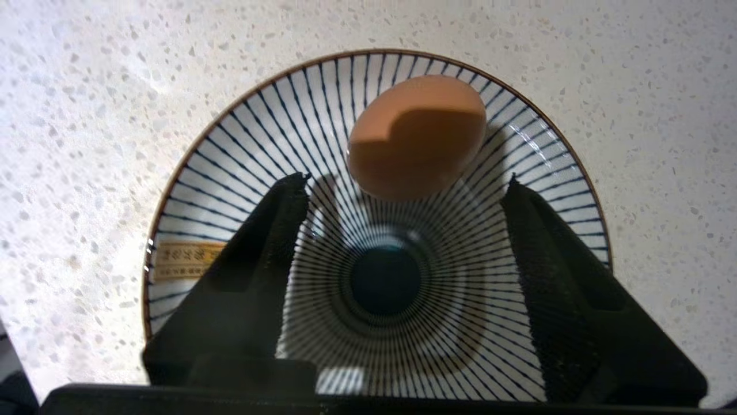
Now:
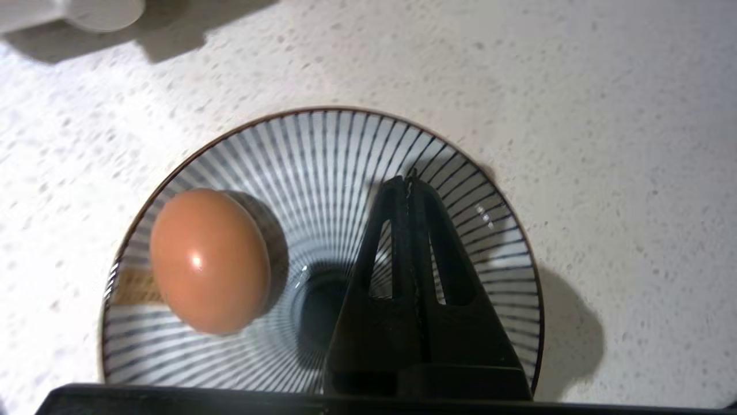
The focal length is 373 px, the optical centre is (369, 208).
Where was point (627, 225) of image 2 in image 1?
[685, 186]
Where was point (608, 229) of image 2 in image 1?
[663, 191]
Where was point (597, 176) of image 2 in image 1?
[655, 133]
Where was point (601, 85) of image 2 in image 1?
[667, 29]
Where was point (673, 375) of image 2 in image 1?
[722, 345]
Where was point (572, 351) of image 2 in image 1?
hidden
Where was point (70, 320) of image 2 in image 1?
[90, 276]
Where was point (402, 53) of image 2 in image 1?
out of view
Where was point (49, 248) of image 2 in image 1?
[63, 198]
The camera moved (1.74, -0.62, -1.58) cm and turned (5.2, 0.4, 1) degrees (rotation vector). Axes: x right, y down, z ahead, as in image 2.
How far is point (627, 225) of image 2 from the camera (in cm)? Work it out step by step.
In image 1: (685, 186)
Lens distortion: small
Corrected for the turn = (685, 186) rotated by (-5.2, -0.4, -1) degrees = (680, 214)
Parallax in x = 680 − 627 = 53 px
Pixels from centre = 680 − 369 = 311 px
Depth = (focal length × move right − pixels from centre × move ahead) / parallax = (373 × 1.74 − 311 × (-1.58)) / 53 = (649.02 − (-491.38)) / 53 = 1140.4 / 53 = 21.5 cm
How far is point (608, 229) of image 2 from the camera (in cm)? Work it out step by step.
In image 1: (663, 191)
Lens distortion: small
Corrected for the turn = (663, 191) rotated by (-5.2, -0.4, -1) degrees = (659, 220)
Parallax in x = 659 − 608 = 51 px
Pixels from centre = 659 − 369 = 290 px
Depth = (focal length × move right − pixels from centre × move ahead) / parallax = (373 × 1.74 − 290 × (-1.58)) / 51 = (649.02 − (-458.2)) / 51 = 1107.22 / 51 = 21.7 cm
